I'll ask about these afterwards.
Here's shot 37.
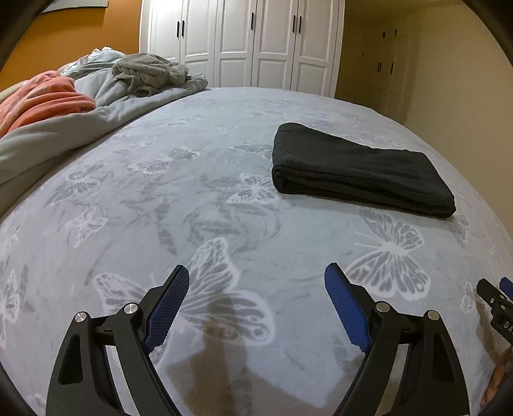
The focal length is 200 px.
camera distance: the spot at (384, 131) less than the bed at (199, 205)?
Nope.
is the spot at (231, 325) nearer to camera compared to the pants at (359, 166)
Yep.
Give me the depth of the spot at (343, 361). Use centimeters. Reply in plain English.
The depth is 9 centimeters.
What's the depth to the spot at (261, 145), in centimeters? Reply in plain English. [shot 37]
Close to 34 centimeters.
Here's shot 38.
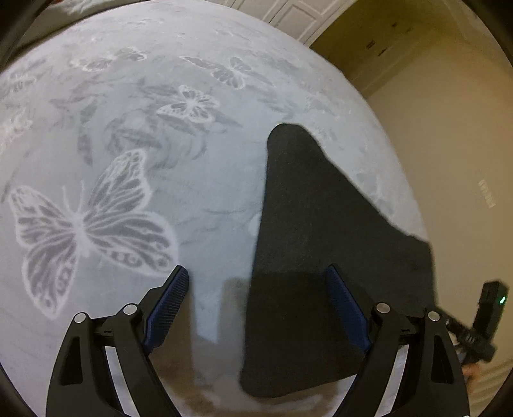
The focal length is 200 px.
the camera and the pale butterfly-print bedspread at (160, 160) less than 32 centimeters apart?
Yep.
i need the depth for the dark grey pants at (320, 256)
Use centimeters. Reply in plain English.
It's roughly 16 centimeters from the lens.
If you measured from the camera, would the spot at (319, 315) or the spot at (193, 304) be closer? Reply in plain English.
The spot at (193, 304), by the look of it.
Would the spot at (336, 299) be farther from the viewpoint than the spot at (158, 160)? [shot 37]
Nope.
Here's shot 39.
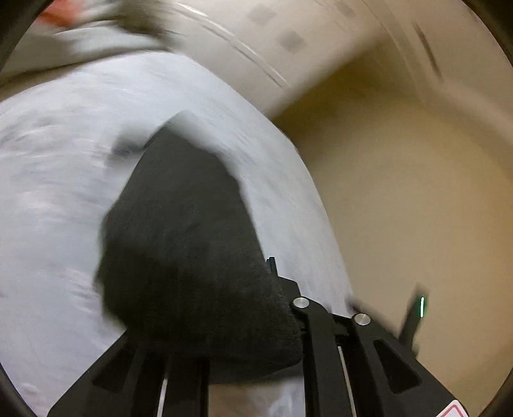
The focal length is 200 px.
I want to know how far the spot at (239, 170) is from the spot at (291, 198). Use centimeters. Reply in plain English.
My estimate is 27 centimeters.
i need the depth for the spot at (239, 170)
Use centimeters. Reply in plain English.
I'd say 56 centimeters.
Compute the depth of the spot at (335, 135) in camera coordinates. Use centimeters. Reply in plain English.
I'd estimate 303 centimeters.
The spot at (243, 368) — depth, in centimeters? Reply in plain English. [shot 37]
I'd say 9 centimeters.
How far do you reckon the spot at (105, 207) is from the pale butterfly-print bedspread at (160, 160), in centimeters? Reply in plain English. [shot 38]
approx 6 centimeters
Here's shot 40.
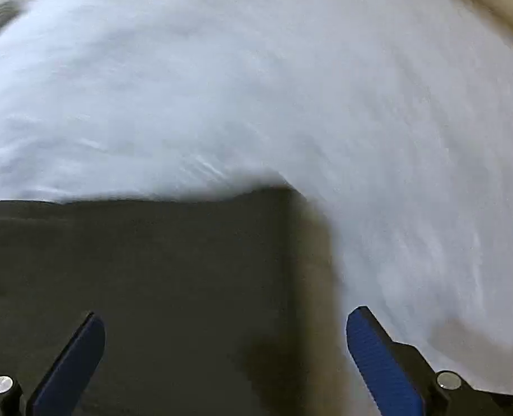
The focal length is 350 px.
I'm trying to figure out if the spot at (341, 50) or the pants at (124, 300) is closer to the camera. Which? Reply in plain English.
The pants at (124, 300) is nearer the lens.
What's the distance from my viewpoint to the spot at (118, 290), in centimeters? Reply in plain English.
It's roughly 20 centimeters from the lens.
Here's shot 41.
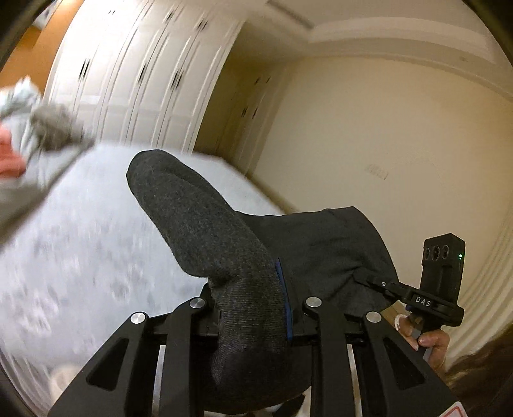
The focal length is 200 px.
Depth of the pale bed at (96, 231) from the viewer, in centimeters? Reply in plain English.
Its depth is about 46 centimeters.
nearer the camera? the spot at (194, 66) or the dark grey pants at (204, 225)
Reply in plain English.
The dark grey pants at (204, 225) is closer to the camera.
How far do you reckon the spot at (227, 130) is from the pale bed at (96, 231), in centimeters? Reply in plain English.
Around 425 centimeters.
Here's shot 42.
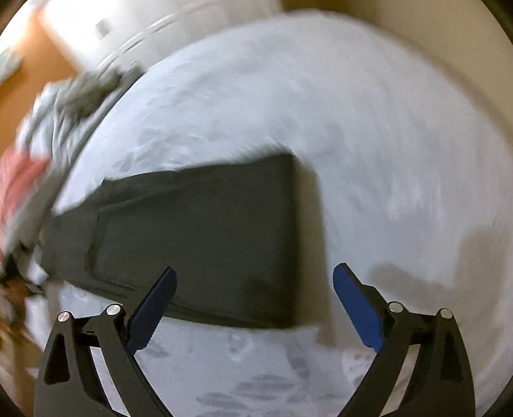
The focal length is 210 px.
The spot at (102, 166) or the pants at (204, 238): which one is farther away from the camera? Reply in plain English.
The spot at (102, 166) is deeper.
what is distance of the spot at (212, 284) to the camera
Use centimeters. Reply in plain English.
Close to 17 centimeters.
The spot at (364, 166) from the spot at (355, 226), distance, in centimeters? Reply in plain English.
About 7 centimeters apart.
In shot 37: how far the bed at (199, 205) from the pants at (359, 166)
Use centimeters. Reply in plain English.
My estimate is 21 centimeters.
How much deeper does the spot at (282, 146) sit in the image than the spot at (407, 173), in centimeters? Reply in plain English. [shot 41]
144 centimeters farther.
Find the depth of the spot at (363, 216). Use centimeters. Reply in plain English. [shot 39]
206 centimeters, roughly.
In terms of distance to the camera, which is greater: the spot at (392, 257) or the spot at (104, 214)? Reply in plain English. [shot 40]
Probably the spot at (104, 214).
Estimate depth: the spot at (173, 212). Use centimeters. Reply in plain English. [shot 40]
Roughly 24 centimeters from the viewpoint.
